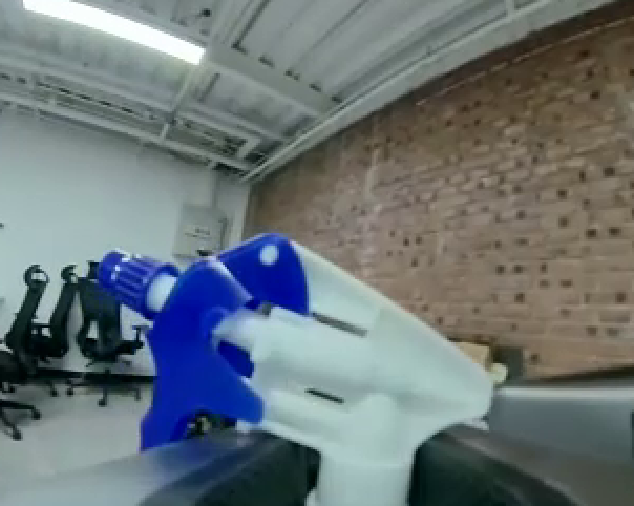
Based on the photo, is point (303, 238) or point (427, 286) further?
point (303, 238)

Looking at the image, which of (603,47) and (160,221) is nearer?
(603,47)

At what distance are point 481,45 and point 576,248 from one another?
1146mm

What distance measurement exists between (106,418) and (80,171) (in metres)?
2.228

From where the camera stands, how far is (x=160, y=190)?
3.093 metres

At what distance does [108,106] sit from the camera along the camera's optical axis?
2585 mm

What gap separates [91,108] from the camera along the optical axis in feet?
8.258

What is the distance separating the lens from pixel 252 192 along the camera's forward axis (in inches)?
136.49

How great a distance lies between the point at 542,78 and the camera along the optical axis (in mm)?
1103

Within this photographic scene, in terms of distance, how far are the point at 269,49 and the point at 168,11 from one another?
70.6cm

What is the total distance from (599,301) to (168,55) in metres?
2.874

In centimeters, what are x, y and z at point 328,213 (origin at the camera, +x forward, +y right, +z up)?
(220.4, 7.9, 28.0)

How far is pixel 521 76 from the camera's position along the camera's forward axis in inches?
46.79

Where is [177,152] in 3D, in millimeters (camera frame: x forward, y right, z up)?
(3200, -1495, 1074)

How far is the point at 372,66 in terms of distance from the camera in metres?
2.035

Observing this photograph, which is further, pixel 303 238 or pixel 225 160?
pixel 225 160

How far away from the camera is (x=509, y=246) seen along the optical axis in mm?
1132
